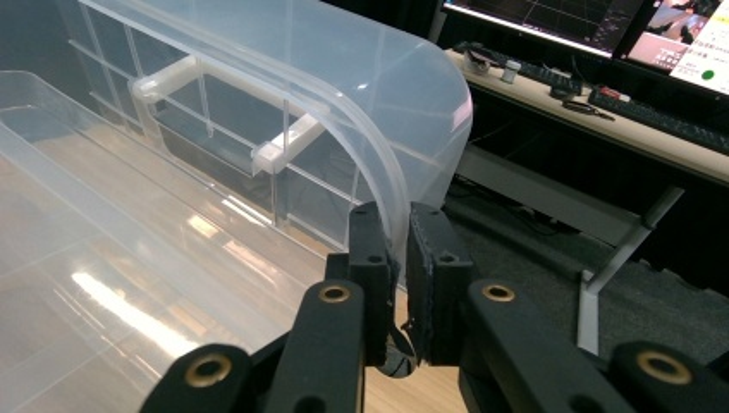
* **depth at the spot at 451,310:** 0.08 m.
* **the spot at 649,40 depth estimate:** 1.19 m.
* **the spot at 575,303 compared to the spot at 619,114, nearer:** The spot at 619,114.
* **viewer distance to the spot at 649,124:** 1.06 m.
* **the spot at 695,222 camera range:** 1.61 m.
* **the spot at 649,40 to the spot at 695,222 dist:** 0.90 m.
* **Euclidean distance the spot at 451,310 to the spot at 619,114:** 1.28 m.
